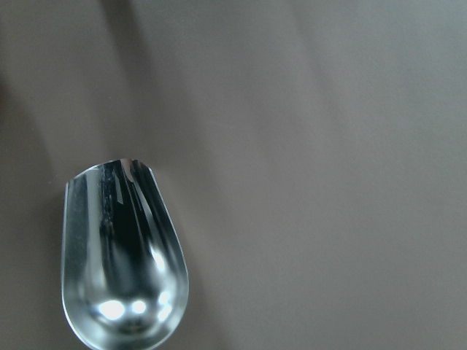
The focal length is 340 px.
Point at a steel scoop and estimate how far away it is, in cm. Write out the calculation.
Position in the image: (125, 275)
Endpoints: (62, 254), (182, 254)
Span in pixels = 182 − 62 = 120 px
Physical span ≈ 9.4 cm
Depth = focal length × physical span / span in pixels = 340 × 9.4 / 120 = 26.6 cm
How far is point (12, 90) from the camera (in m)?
0.294
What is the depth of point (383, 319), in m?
0.305
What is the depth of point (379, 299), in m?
0.304
